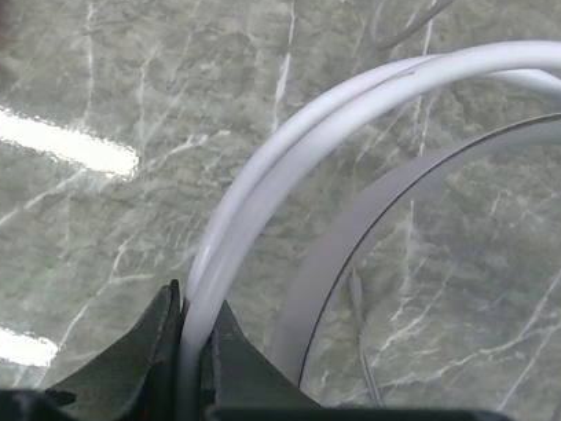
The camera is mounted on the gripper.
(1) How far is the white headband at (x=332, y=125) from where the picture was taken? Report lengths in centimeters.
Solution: 12.3 cm
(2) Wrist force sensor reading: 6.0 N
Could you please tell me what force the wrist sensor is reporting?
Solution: The wrist force sensor is reporting 6.0 N.
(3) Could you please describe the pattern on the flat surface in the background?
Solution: It has a grey-green marbled pattern with irregular white veins.
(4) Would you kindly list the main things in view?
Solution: Pale curved bands, thin cables, dark gripper parts, marbled surface
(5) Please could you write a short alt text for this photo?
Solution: A dark gripper at pale, curved bands above a grey-green marbled surface with white veins.
